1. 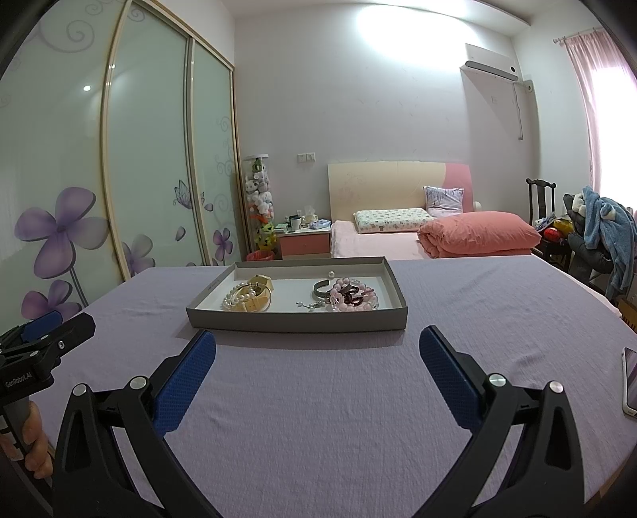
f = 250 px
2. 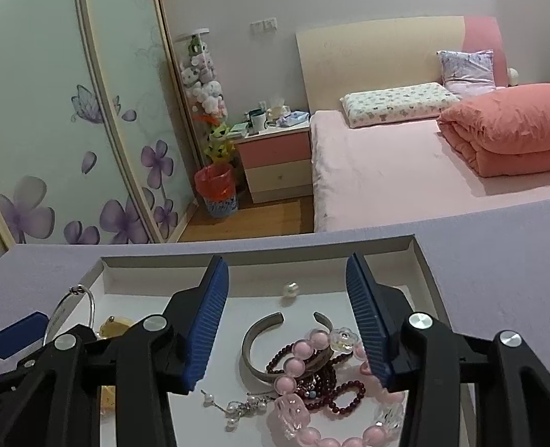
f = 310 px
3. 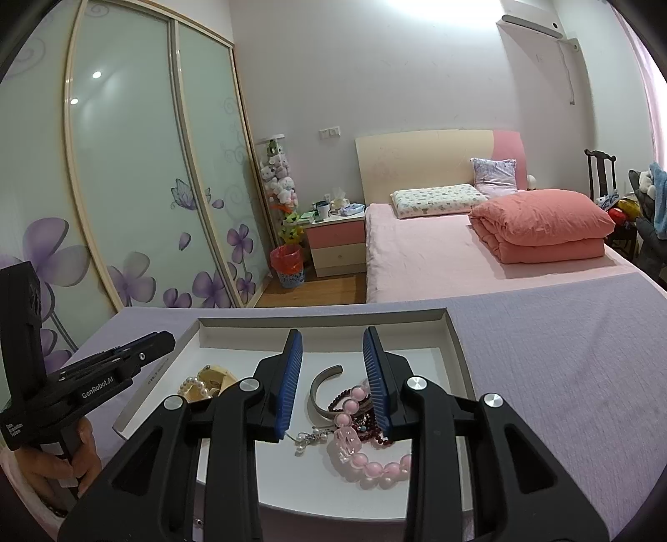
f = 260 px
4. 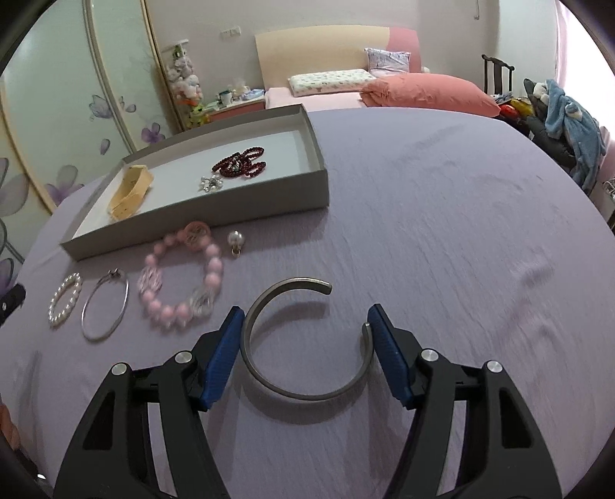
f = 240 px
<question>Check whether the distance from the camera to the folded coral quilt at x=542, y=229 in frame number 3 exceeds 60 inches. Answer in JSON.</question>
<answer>{"estimate": false}</answer>
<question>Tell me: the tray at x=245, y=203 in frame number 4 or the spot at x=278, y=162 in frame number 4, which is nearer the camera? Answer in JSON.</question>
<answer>{"estimate": "tray at x=245, y=203 in frame number 4"}</answer>
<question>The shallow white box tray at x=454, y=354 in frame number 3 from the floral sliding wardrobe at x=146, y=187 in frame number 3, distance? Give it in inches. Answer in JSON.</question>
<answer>{"estimate_in": 52.6}</answer>
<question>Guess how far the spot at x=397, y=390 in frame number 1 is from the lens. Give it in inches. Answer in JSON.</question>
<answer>{"estimate_in": 8.4}</answer>
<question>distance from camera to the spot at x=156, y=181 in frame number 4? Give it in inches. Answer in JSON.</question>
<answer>{"estimate_in": 10.7}</answer>
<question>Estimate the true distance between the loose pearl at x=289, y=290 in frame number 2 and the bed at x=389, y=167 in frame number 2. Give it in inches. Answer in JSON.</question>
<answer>{"estimate_in": 38.6}</answer>
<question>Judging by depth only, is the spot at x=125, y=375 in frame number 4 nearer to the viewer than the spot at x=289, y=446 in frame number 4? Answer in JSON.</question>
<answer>{"estimate": true}</answer>
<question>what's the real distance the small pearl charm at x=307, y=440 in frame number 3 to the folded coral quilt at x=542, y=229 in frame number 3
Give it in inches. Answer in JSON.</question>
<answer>{"estimate_in": 43.0}</answer>
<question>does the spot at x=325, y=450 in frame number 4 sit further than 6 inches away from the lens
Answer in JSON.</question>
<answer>{"estimate": false}</answer>
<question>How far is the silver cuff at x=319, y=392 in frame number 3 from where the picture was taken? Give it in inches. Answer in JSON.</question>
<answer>{"estimate_in": 9.0}</answer>
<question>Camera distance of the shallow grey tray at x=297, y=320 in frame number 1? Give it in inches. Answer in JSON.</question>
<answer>{"estimate_in": 12.3}</answer>
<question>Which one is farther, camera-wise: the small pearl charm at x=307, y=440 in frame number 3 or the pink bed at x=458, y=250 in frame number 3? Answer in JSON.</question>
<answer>{"estimate": "pink bed"}</answer>
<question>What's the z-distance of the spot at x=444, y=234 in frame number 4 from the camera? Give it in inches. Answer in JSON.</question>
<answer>{"estimate_in": 6.2}</answer>
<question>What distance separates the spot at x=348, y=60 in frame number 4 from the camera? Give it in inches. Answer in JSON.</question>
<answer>{"estimate_in": 61.0}</answer>
